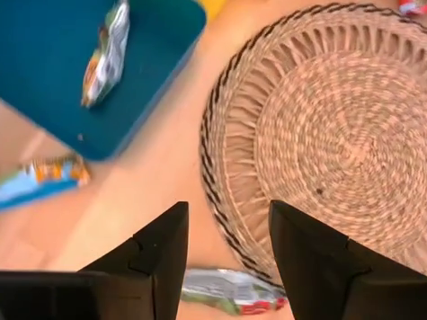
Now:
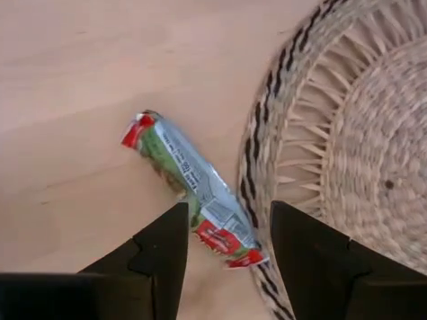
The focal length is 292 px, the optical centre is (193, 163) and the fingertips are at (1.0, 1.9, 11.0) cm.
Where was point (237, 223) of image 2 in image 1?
[260, 291]
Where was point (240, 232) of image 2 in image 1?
[264, 296]
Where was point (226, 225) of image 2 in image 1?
[254, 298]
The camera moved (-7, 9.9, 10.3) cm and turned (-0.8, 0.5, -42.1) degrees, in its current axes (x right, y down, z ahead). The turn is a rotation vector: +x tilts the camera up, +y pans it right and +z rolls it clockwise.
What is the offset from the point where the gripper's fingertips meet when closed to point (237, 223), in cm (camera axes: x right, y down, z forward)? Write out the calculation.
Match in image 1: (260, 291)
Lens distortion: small
Without the rotation = (260, 291) rotated by (0.8, -0.5, 42.1) degrees = (156, 297)
Disparity in x = 156 - 237 = -81 px
Pixels from centre = 156 - 193 = -37 px
Depth = (focal length * move right - pixels from centre * move ahead) / disparity = (292 * (-7) - (-37) * 10.3) / (-81) = (-2044 - (-381.1)) / (-81) = -1662.9 / (-81) = 20.5 cm
Right of the camera = (x - centre x) * depth / focal length = (237 - 193) * 20.5 / 292 = 3.1 cm
Down from the camera = (y - centre y) * depth / focal length = (223 - 163) * 20.5 / 292 = 4.2 cm
From the fingertips = (right, down, depth) - fingertips = (3.1, 4.2, 20.5) - (1.0, 1.9, 11.0) = (2.1, 2.3, 9.5) cm
If I closed now, would that point be between the fingertips? no
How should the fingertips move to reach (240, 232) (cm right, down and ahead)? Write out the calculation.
Match in image 1: (264, 296)
Lens distortion: small
Without the rotation = (264, 296) rotated by (0.8, -0.5, 42.1) degrees = (156, 304)
Disparity in x = 156 - 240 = -84 px
Pixels from centre = 156 - 193 = -37 px
Depth = (focal length * move right - pixels from centre * move ahead) / disparity = (292 * (-7) - (-37) * 10.3) / (-84) = (-2044 - (-381.1)) / (-84) = -1662.9 / (-84) = 19.8 cm
Right of the camera = (x - centre x) * depth / focal length = (240 - 193) * 19.8 / 292 = 3.2 cm
Down from the camera = (y - centre y) * depth / focal length = (232 - 163) * 19.8 / 292 = 4.7 cm
From the fingertips = (right, down, depth) - fingertips = (3.2, 4.7, 19.8) - (1.0, 1.9, 11.0) = (2.2, 2.8, 8.8) cm
If I closed now, would that point be between the fingertips? no
